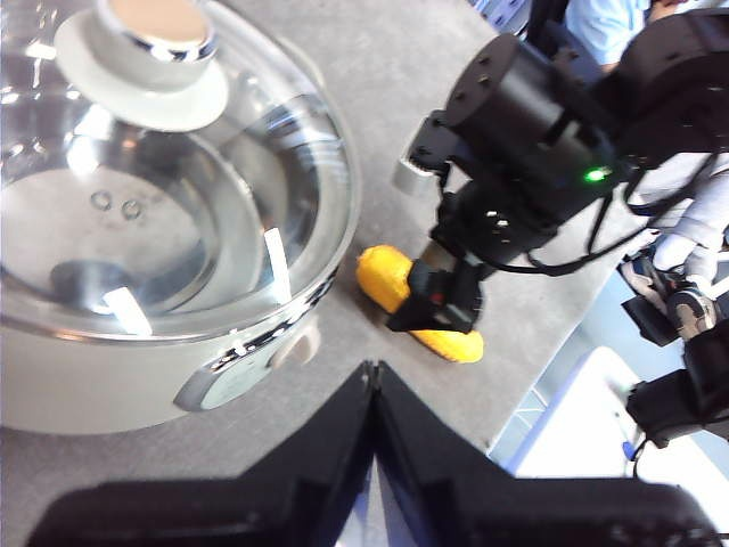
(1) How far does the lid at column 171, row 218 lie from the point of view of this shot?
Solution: Looks like 0.355 metres.
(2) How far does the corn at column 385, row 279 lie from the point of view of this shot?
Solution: Looks like 0.421 metres.
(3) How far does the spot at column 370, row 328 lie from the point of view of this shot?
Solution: Looks like 0.431 metres.
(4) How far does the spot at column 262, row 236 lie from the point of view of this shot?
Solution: Looks like 0.351 metres.
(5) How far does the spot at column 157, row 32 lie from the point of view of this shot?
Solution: Looks like 0.201 metres.
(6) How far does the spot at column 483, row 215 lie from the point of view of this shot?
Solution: Looks like 0.342 metres.
